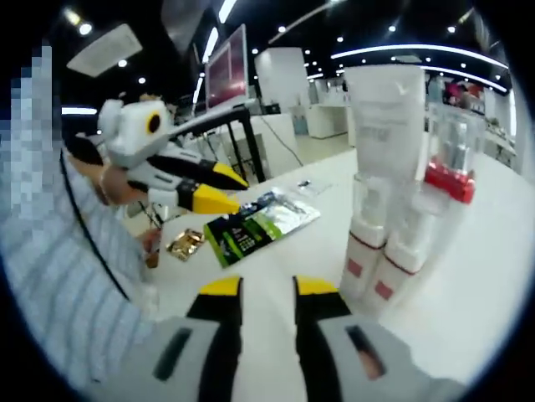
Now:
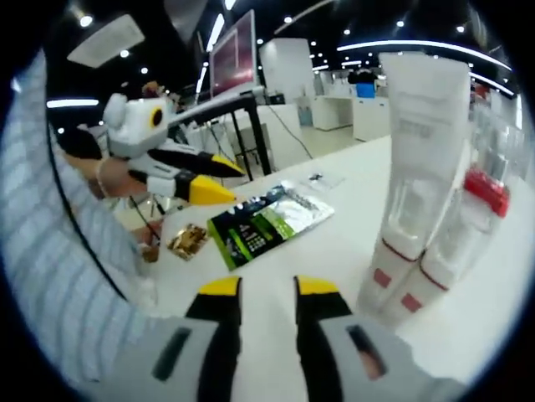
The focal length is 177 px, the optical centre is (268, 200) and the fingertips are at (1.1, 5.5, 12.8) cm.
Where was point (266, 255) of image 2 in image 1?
[256, 254]
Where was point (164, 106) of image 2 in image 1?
[161, 111]
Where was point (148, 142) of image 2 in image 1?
[146, 150]
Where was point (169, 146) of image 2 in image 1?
[170, 151]
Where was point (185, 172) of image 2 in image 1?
[187, 182]
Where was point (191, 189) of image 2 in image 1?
[194, 200]
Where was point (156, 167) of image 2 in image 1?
[157, 177]
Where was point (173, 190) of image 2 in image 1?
[175, 202]
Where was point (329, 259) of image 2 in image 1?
[314, 257]
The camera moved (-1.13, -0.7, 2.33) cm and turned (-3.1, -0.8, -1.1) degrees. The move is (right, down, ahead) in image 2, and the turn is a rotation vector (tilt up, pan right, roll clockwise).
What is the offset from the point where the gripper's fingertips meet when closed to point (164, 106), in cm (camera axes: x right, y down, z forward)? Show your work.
In image 1: (161, 111)
Lens distortion: too large to triangulate
Depth ≈ 16.8 cm
Right of the camera ≈ -12.9 cm
Down from the camera ≈ -11.6 cm
Offset = (right, down, depth) − fingertips = (-12.9, -11.6, 16.8) − (1.1, 5.5, 12.8) = (-14.0, -17.1, 4.0) cm
Would closing now pinch that exact spot? no
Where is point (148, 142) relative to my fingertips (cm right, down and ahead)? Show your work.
In image 1: (146, 150)
Lens distortion: too large to triangulate
Depth ≈ 16.8 cm
Right of the camera ≈ -14.4 cm
Down from the camera ≈ -7.0 cm
Offset = (right, down, depth) − fingertips = (-14.4, -7.0, 16.8) − (1.1, 5.5, 12.8) = (-15.5, -12.5, 4.0) cm
Would closing now pinch that exact spot? no
